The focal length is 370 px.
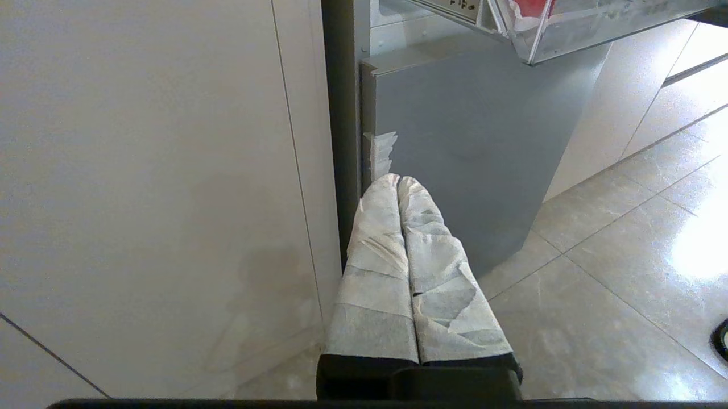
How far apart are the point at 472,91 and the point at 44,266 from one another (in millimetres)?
684

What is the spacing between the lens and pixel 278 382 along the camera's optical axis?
97.9cm

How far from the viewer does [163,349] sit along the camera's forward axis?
71.2 cm

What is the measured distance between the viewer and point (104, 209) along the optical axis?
0.480m

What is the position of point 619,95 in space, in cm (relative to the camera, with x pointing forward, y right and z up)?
(114.3, 79.4, 35.6)

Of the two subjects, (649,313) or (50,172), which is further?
(649,313)

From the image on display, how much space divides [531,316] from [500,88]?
30.22 inches

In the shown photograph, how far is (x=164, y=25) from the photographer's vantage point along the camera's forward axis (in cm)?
39.1

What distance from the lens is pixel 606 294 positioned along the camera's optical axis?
3.861 feet

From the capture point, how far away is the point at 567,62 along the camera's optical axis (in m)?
0.722

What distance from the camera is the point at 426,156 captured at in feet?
2.185

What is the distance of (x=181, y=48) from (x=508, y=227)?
0.940m

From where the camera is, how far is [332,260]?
83.1 centimetres

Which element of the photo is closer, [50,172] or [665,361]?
[50,172]

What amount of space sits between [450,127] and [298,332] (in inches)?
24.97

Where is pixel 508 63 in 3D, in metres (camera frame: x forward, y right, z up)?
(0.634, 0.247, 0.251)

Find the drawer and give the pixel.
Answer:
[598, 31]

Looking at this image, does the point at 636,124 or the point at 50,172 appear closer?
the point at 50,172
